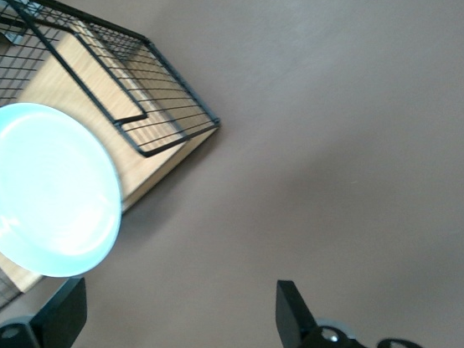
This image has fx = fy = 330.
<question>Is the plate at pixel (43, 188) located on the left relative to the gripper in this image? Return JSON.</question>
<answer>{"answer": true}</answer>
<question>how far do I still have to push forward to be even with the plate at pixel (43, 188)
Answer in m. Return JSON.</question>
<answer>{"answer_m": 0.192}</answer>
